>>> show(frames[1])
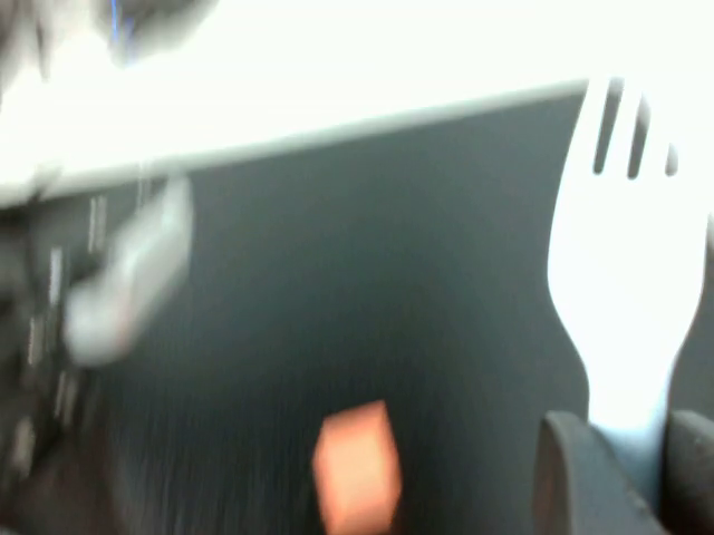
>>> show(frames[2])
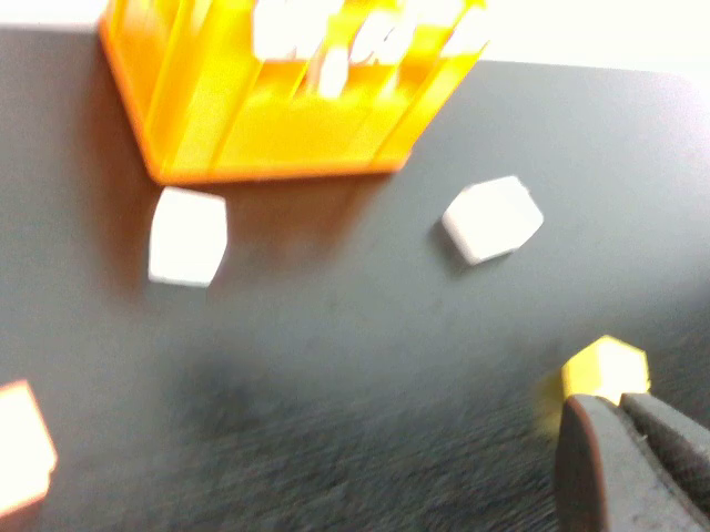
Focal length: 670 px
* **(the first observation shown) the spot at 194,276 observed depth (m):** 0.498
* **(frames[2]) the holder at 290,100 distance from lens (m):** 0.413
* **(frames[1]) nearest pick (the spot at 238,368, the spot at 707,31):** spot at 238,368
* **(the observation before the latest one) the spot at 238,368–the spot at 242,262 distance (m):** 0.090
